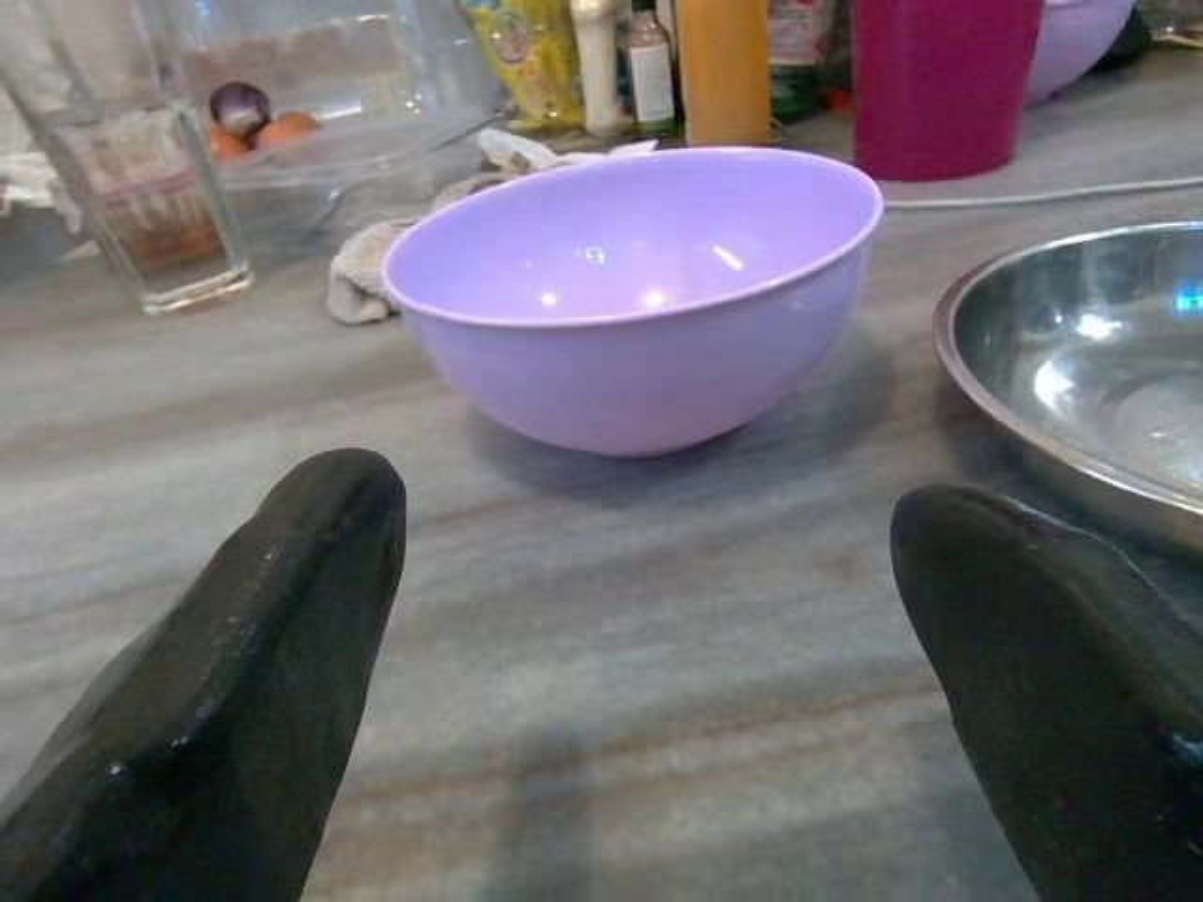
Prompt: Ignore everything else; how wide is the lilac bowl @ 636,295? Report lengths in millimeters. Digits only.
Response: 114

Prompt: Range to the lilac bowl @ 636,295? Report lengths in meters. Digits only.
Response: 0.273

